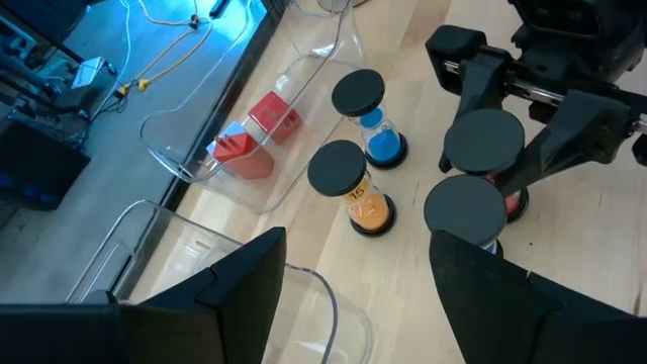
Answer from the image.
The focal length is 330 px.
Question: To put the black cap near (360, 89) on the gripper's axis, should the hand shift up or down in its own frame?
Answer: It's up in the gripper's frame.

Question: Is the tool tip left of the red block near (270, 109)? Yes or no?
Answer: no

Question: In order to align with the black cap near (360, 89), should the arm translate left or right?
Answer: Should be right.

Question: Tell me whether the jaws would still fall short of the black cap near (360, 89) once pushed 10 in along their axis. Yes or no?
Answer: no

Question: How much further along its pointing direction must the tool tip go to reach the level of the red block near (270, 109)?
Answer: Roughly 33.3 cm ahead of the tips.

